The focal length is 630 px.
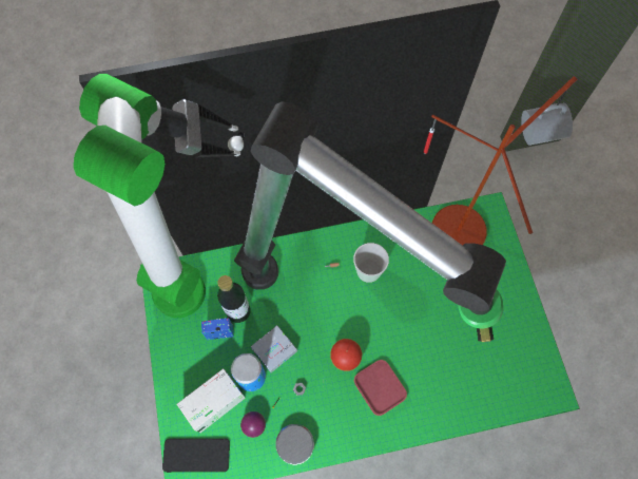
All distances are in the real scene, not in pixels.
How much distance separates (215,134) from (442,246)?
980 millimetres

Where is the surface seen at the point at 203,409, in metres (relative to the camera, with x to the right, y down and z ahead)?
(-0.255, 0.374, 1.395)

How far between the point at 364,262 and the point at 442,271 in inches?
27.10

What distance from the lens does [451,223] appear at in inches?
63.86

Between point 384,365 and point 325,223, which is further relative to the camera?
point 325,223

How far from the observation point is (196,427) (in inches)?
54.37

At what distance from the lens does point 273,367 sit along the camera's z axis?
1.476 m

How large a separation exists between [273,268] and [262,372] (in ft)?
0.888

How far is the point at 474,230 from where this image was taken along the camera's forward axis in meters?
1.614

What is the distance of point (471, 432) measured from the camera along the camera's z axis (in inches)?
57.00

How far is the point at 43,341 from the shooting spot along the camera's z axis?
2409 millimetres

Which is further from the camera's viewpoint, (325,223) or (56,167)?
(56,167)

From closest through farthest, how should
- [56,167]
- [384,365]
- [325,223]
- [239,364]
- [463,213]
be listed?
[239,364] < [384,365] < [463,213] < [325,223] < [56,167]

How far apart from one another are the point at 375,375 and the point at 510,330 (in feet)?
1.134

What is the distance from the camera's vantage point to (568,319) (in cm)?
242.9

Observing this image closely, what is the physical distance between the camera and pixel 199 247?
94.65 inches

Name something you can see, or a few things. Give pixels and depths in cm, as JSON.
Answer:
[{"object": "phone", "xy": [196, 455], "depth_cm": 142.5}, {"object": "mug", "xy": [548, 125], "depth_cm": 131.5}, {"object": "box", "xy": [273, 348], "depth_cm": 149.2}]

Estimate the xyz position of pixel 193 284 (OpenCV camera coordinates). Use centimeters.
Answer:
(-29.1, 10.4, 146.8)
